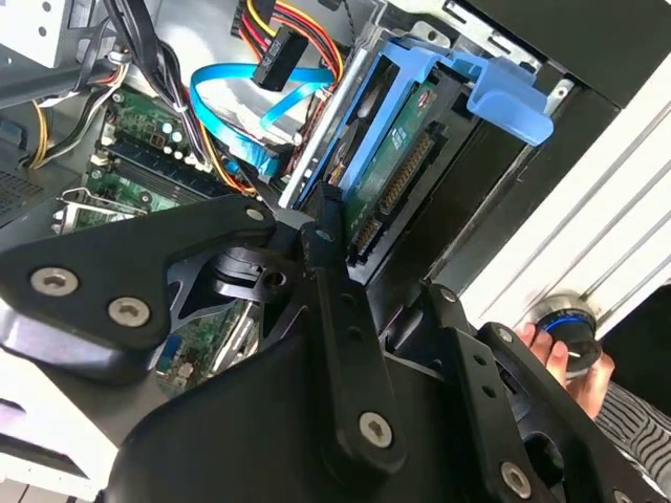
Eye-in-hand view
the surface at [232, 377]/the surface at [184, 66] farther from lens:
The surface at [184, 66].
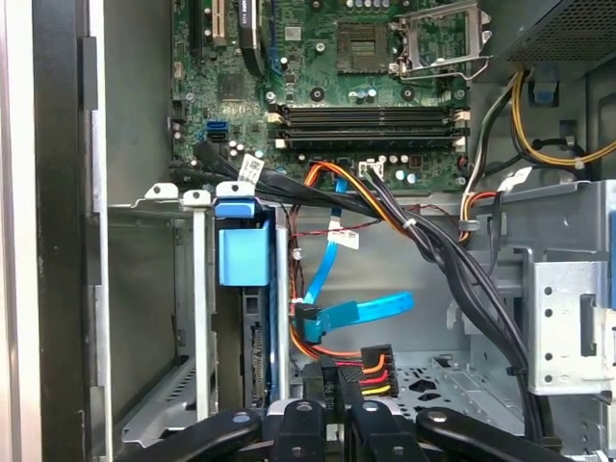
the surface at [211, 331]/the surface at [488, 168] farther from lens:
The surface at [488, 168].
